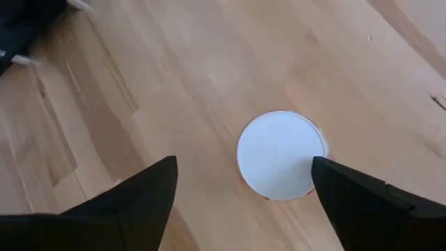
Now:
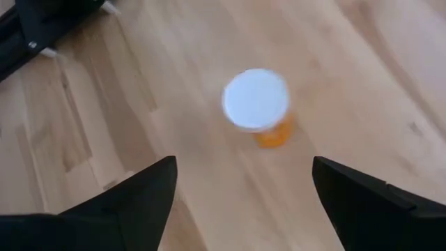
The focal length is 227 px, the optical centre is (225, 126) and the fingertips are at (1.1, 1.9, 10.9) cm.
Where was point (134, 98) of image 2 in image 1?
[114, 100]
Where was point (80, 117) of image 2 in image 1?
[61, 126]
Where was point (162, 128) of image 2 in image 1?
[147, 131]
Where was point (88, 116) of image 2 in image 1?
[69, 124]
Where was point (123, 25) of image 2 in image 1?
[95, 21]
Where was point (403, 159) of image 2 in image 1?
[426, 139]
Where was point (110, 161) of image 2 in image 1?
[96, 171]
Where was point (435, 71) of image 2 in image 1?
out of view
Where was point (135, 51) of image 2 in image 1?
[110, 49]
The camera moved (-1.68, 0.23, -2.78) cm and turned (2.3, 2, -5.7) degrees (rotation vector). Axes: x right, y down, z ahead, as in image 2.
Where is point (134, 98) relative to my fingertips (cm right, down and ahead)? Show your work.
Match in image 1: (114, 100)
Lens distortion: small
Without the rotation = (114, 100) rotated by (-2.3, -2, 5.7) degrees = (107, 97)
Parallax in x = 107 - 134 = -27 px
Pixels from centre = 107 - 225 = -118 px
Depth = (focal length * move right - pixels from centre * move ahead) / parallax = (227 * (-1.68) - (-118) * (-2.78)) / (-27) = (-381.36 - 328.04) / (-27) = -709.4 / (-27) = 26.3 cm
Right of the camera: about -10.7 cm
Down from the camera: about -3.2 cm
From the fingertips = (right, down, depth) - fingertips = (-10.7, -3.2, 26.3) - (1.1, 1.9, 10.9) = (-11.8, -5.1, 15.4) cm
Between the fingers? no
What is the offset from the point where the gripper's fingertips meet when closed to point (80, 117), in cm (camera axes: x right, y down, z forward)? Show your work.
Match in image 1: (61, 126)
Lens distortion: small
Without the rotation = (61, 126) rotated by (-2.3, -2, 5.7) degrees = (49, 118)
Parallax in x = 49 - 80 = -31 px
Pixels from centre = 49 - 225 = -176 px
Depth = (focal length * move right - pixels from centre * move ahead) / parallax = (227 * (-1.68) - (-176) * (-2.78)) / (-31) = (-381.36 - 489.28) / (-31) = -870.64 / (-31) = 28.1 cm
Right of the camera: about -18.2 cm
Down from the camera: about -1.1 cm
From the fingertips = (right, down, depth) - fingertips = (-18.2, -1.1, 28.1) - (1.1, 1.9, 10.9) = (-19.3, -3.0, 17.2) cm
Between the fingers? no
